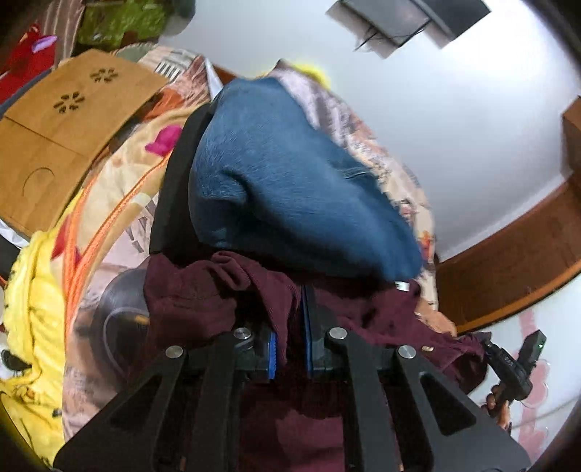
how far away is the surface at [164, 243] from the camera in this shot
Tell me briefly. I'd say 167 mm.
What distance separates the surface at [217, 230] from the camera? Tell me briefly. 127 mm from the camera.
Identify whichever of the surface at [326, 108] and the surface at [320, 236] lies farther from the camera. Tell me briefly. It's the surface at [326, 108].
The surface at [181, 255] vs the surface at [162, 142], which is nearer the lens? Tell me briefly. The surface at [181, 255] is closer to the camera.
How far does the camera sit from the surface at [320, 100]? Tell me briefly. 457 mm.
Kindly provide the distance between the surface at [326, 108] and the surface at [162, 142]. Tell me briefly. About 374 mm apart.
